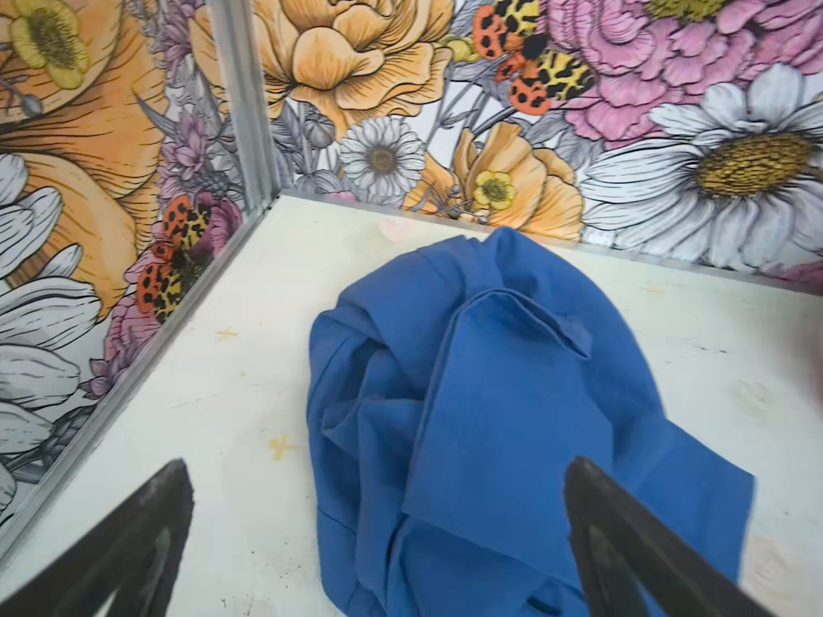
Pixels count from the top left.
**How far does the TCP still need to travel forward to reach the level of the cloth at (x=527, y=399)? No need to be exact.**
approx. 0.13 meters

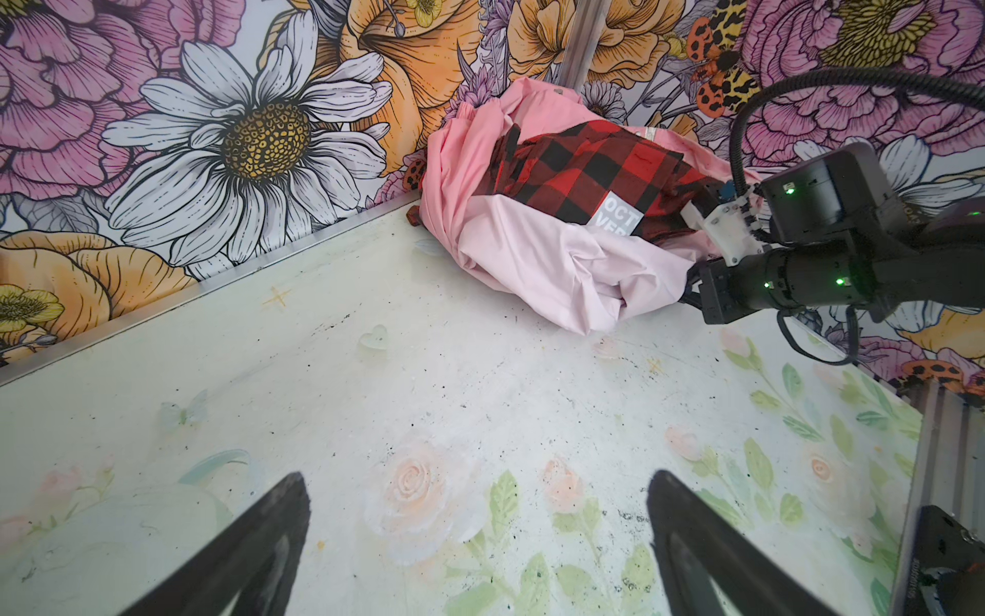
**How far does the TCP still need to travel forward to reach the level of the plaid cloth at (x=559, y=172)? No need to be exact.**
approx. 0.42 meters

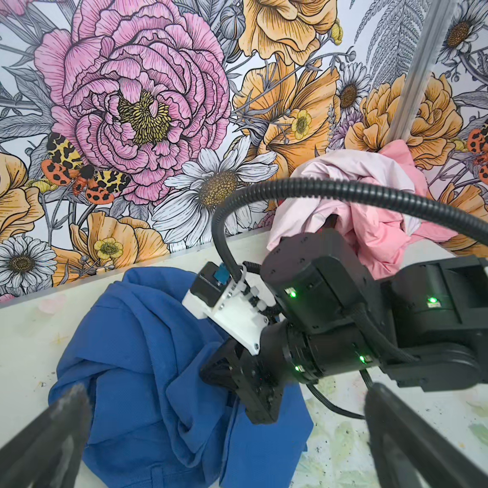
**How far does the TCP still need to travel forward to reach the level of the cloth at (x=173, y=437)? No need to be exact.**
approx. 0.14 meters

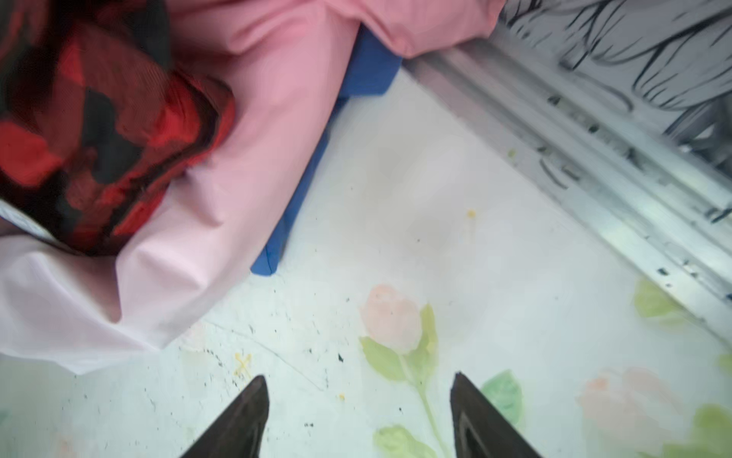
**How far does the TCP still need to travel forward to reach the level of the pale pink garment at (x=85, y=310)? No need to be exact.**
approx. 0.05 meters

